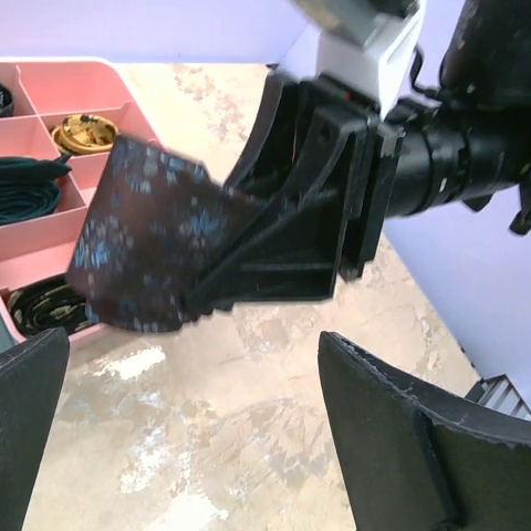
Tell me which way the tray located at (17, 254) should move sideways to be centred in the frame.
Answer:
right
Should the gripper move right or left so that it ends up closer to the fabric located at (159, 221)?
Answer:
left
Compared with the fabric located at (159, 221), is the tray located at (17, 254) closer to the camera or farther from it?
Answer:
farther
